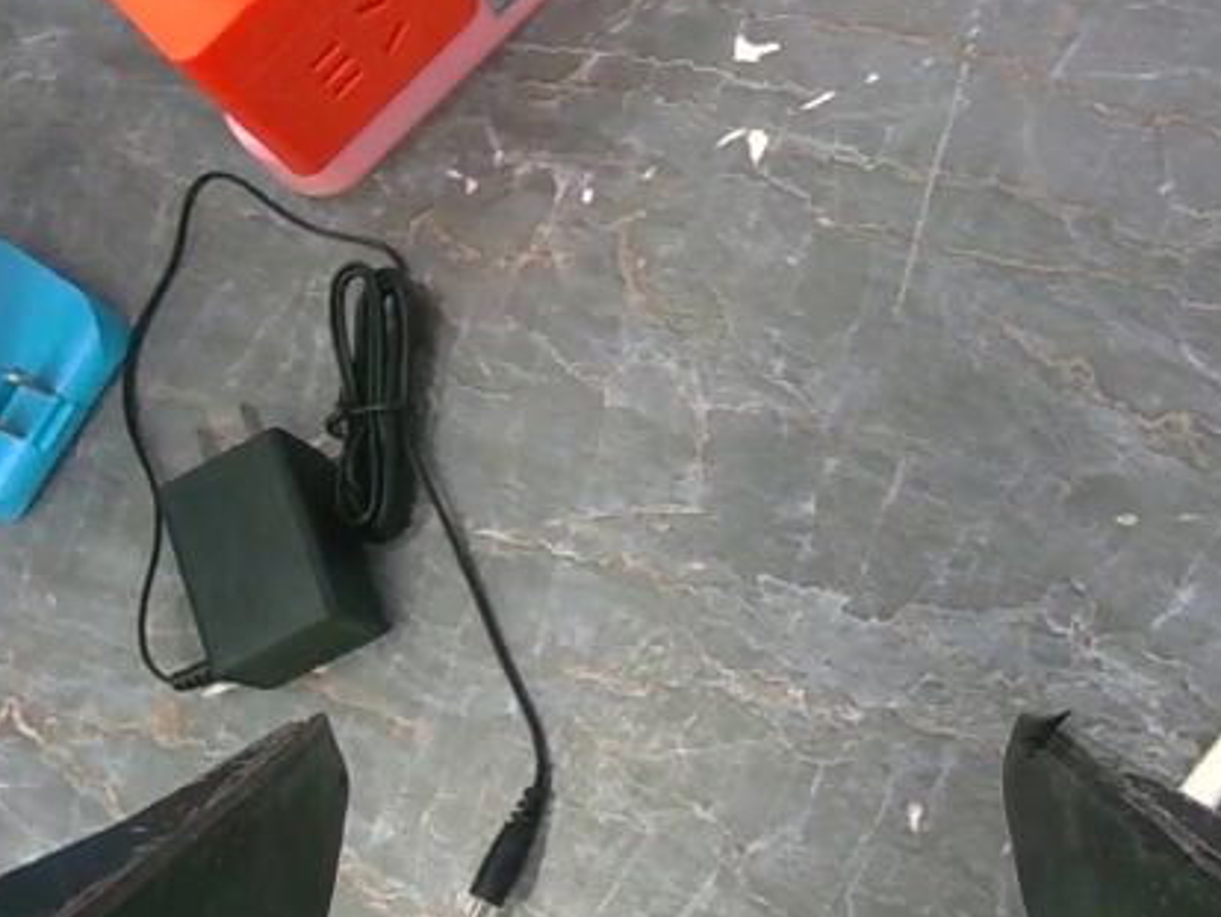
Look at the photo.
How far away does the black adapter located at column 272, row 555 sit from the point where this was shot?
281 millimeters.
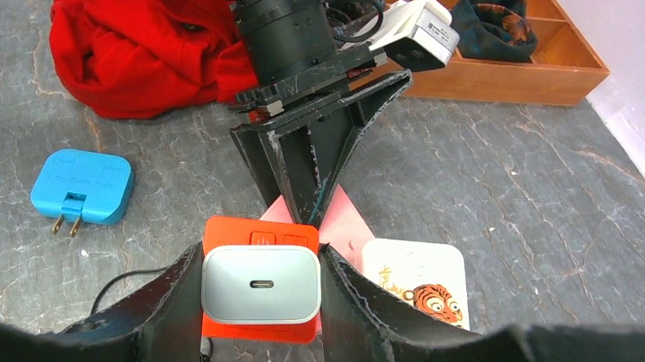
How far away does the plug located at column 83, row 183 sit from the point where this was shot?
288 millimeters.
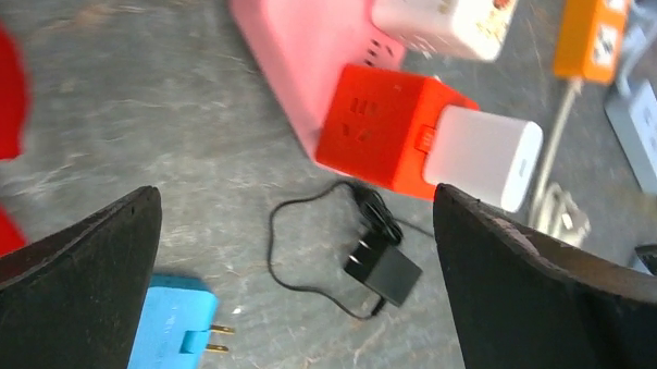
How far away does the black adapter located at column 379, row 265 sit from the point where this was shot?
331 millimeters.
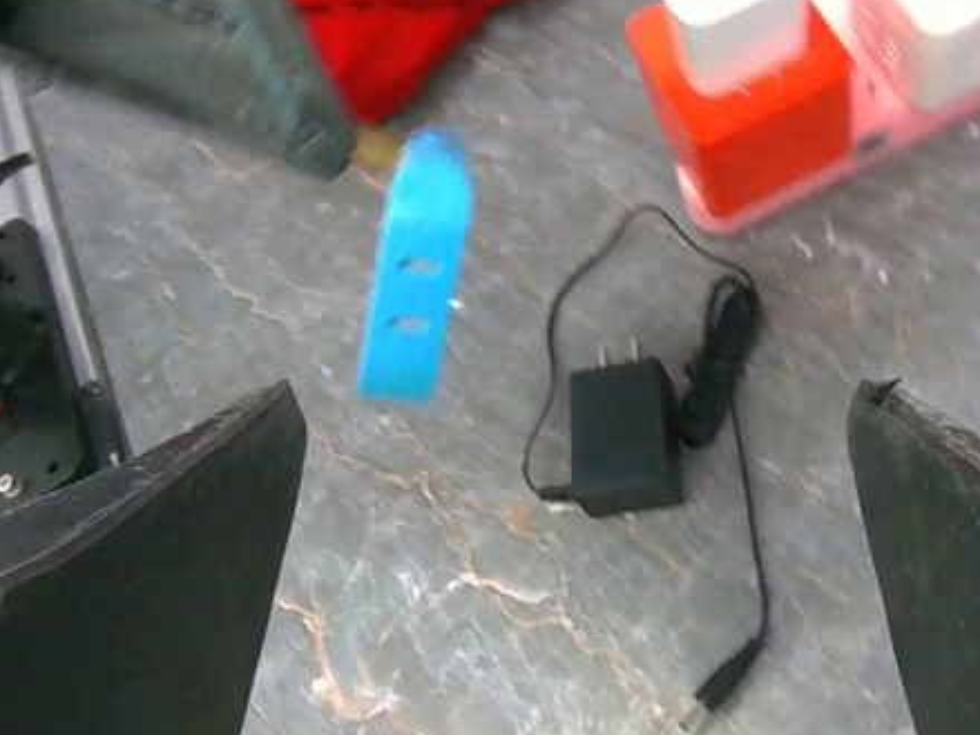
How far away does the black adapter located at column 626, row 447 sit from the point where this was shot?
331 millimeters.
